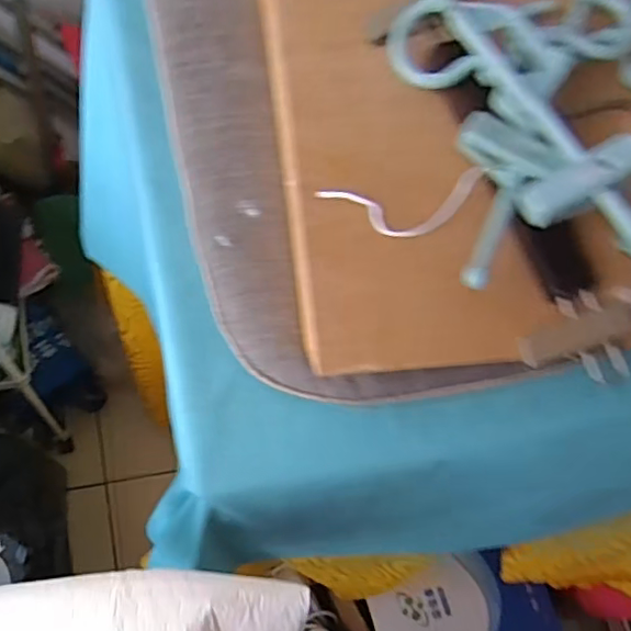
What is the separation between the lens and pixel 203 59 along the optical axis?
52.3 centimetres

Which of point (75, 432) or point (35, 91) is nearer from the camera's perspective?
point (35, 91)

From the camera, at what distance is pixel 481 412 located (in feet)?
1.45

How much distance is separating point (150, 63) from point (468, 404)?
14.30 inches

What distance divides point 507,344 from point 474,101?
6.46 inches

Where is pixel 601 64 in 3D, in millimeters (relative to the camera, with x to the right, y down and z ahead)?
(186, -158, 494)

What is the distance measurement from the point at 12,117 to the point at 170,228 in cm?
65.3

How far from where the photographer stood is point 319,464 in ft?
1.43

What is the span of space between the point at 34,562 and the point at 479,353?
0.73 metres

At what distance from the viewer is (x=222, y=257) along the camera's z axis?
460 mm

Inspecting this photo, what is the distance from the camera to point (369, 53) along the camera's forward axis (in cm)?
48.7

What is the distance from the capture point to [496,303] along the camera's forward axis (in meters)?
0.41

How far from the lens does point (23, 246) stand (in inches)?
38.49

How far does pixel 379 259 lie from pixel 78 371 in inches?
32.26

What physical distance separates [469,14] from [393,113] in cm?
7.0

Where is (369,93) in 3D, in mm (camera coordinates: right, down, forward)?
(32, -140, 474)

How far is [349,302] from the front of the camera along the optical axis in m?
0.42

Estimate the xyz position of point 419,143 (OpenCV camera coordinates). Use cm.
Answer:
(6.3, -10.4, 45.5)

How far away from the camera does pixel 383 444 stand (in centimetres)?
44.2
